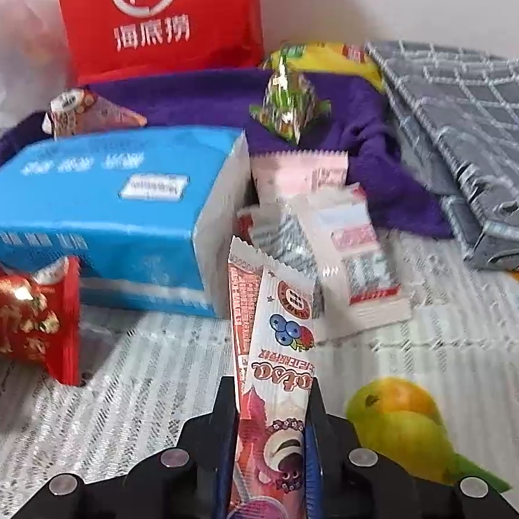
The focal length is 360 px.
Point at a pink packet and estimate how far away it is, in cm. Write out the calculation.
Pixel: (282, 174)
Opposite edges: (254, 180), (347, 167)
Size in pixels = √((347 - 254)² + (180 - 167)²) = 94 px
Physical size ≈ 5.0 cm
Depth = focal length · physical size / size in pixels = 360 · 5.0 / 94 = 19.1 cm
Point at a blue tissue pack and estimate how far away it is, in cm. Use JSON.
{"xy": [147, 203], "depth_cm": 13.0}
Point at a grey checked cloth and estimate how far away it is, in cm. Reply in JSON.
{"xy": [466, 110], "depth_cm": 27.5}
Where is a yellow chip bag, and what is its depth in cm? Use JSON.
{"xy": [308, 57], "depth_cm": 33.6}
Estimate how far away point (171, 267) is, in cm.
13.5
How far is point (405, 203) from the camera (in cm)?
19.4
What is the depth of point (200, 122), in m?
0.30
